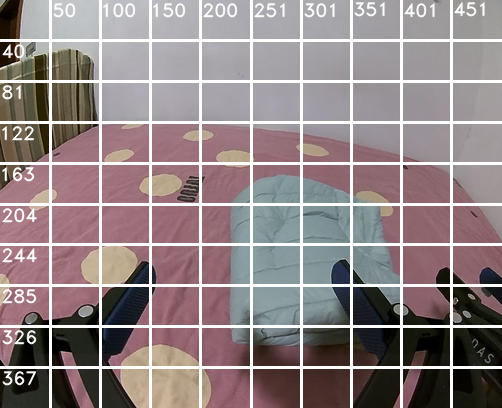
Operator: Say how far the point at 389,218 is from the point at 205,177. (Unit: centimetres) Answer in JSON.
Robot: {"value_cm": 46.4}
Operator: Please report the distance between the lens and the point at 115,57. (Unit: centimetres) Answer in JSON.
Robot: {"value_cm": 76.9}
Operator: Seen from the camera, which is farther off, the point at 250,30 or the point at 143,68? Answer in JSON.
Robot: {"value": "point at 143,68"}
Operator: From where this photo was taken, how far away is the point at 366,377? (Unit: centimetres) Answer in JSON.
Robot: {"value_cm": 19.9}
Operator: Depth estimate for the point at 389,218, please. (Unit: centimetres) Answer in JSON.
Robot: {"value_cm": 47.2}
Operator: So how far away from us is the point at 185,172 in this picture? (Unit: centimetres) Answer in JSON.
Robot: {"value_cm": 57.1}
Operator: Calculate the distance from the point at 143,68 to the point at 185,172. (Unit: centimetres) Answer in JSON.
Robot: {"value_cm": 64.7}
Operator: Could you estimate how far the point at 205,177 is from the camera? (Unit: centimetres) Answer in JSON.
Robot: {"value_cm": 55.2}
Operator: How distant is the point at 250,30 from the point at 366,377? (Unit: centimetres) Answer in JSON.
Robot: {"value_cm": 100.3}
